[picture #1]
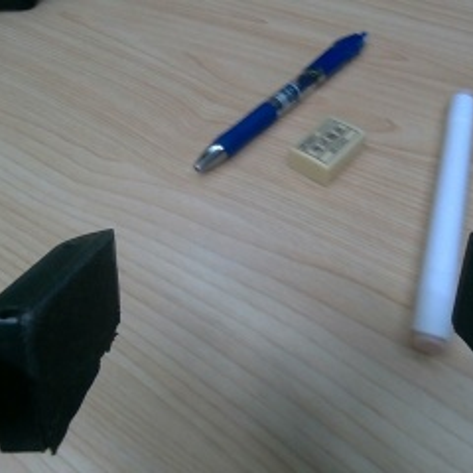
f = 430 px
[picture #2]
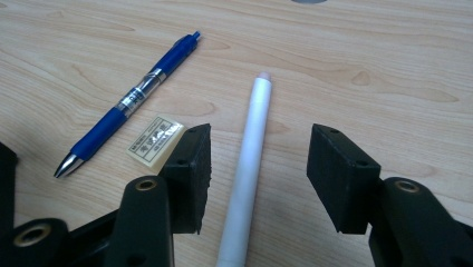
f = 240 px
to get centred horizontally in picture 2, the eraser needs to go right.
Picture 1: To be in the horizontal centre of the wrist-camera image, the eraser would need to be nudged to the left.
